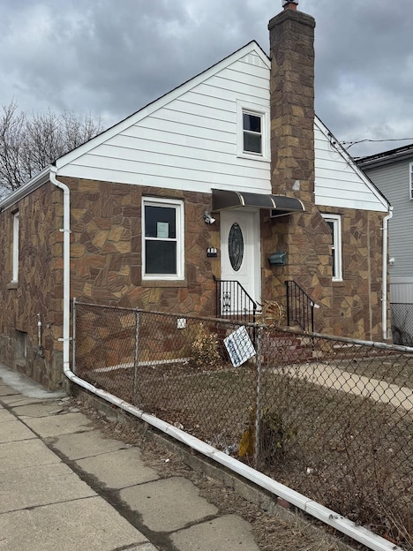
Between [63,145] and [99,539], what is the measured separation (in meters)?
26.1

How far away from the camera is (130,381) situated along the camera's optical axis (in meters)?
6.77

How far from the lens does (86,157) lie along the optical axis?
26.7ft

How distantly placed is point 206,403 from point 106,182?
4.17 m

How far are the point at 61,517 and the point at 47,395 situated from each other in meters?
4.23

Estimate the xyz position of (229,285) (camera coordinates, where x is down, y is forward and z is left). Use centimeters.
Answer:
(19, 983, -45)

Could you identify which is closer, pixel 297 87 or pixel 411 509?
pixel 411 509

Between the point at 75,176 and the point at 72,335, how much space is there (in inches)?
96.0

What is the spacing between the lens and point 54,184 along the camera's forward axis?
7823mm

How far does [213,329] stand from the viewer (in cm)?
902

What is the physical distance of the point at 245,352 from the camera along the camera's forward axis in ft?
16.4

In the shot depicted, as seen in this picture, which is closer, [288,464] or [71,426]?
[288,464]

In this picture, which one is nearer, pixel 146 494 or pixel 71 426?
pixel 146 494

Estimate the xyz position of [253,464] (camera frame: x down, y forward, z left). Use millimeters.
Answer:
(1426, 3946, -359)

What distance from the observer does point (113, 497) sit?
155 inches

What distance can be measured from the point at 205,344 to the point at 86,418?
2.69 metres

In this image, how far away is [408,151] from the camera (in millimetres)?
17218

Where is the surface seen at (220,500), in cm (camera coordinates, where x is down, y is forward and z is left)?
(162, 378, -10)

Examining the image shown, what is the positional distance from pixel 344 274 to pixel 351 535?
867 cm

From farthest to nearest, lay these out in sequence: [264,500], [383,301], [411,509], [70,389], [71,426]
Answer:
[383,301], [70,389], [71,426], [264,500], [411,509]

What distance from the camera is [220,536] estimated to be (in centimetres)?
328

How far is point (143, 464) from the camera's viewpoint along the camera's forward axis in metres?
4.60

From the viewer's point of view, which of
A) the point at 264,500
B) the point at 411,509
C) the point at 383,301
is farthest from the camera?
the point at 383,301
